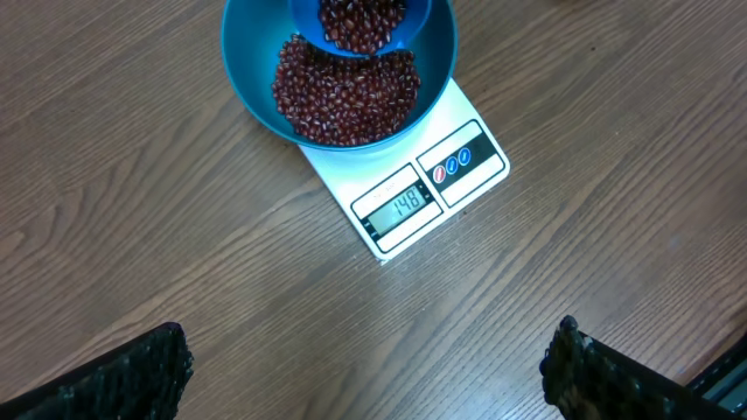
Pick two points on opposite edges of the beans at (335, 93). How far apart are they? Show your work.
Physical span ≈ 12.1 cm
Opposite edges: (272, 85), (414, 105)
Span in the image = sqrt((414 - 272)^2 + (105 - 85)^2) = 143 px
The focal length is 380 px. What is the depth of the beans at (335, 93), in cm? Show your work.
Depth = focal length * physical span / span in the image = 380 * 12.1 / 143 = 32.2 cm
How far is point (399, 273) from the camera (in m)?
0.36
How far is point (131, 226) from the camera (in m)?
0.35
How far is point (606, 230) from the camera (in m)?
0.37
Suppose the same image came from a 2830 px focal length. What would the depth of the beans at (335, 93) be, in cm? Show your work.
Depth = focal length * physical span / span in the image = 2830 * 12.1 / 143 = 239.5 cm
